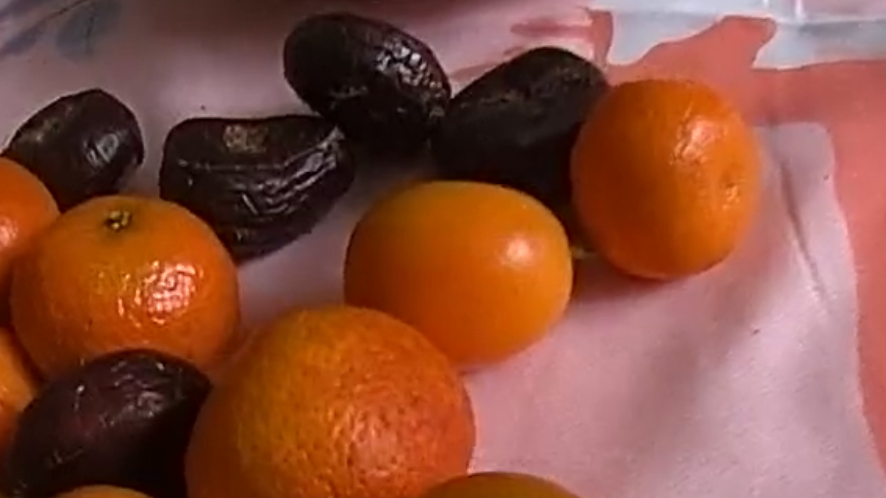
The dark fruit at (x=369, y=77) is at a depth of 20 centimeters.
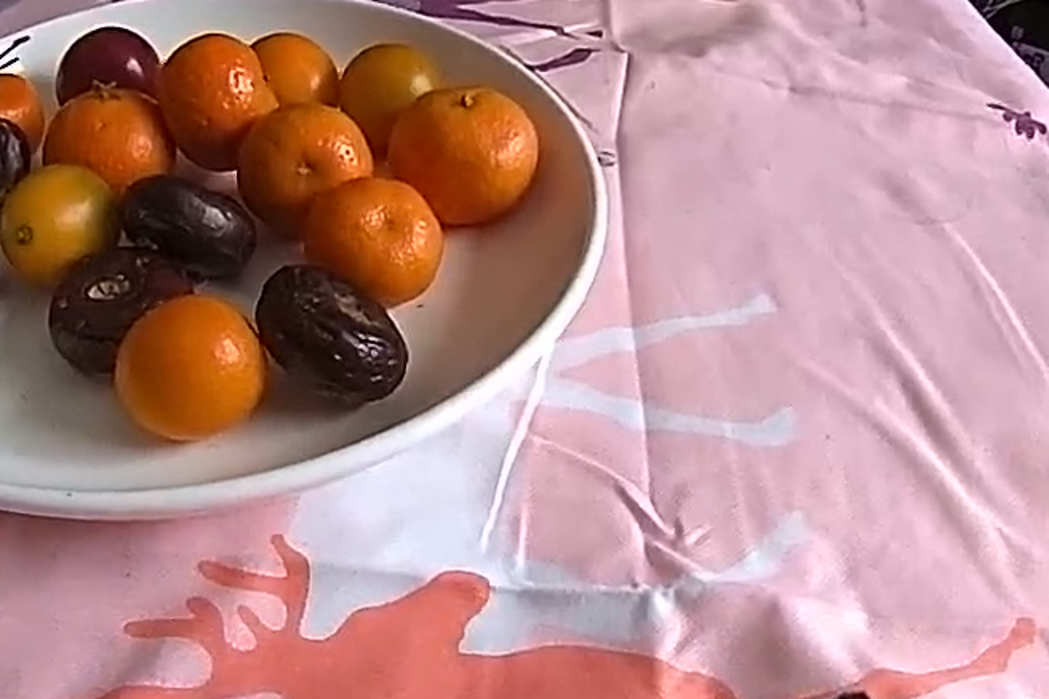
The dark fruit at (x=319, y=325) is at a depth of 24 centimeters.
